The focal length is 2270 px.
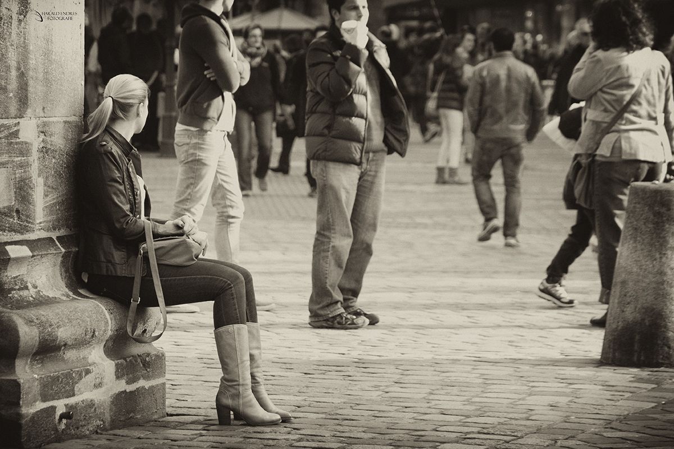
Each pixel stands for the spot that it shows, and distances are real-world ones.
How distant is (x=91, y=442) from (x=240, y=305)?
94cm

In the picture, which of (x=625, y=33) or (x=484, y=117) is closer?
(x=625, y=33)

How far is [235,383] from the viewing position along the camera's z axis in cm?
923

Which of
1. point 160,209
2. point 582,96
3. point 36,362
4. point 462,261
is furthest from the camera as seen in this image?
point 160,209

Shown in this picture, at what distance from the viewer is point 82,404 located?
886cm

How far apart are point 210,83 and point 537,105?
9.10 m

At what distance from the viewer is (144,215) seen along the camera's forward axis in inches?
375

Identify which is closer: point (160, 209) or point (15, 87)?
point (15, 87)

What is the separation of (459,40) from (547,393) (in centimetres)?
2179

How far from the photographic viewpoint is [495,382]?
11055mm

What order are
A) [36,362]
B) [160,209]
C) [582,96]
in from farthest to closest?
[160,209] > [582,96] > [36,362]

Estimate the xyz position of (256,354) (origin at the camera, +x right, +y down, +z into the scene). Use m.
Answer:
(-0.34, 0.55, 9.50)

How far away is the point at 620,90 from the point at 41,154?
6059 mm

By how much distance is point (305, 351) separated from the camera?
40.8 ft

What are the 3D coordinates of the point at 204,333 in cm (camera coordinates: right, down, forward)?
(-77, 63, 1325)

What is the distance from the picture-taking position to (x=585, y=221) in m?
15.3

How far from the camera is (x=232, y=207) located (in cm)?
1441

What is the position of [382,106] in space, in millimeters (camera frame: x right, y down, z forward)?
(281, -723, 13969)

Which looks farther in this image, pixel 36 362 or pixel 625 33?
pixel 625 33

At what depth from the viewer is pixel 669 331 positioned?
11.8 m

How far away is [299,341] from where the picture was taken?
1292cm

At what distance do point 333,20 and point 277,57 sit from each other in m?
17.2

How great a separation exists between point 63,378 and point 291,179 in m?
23.5
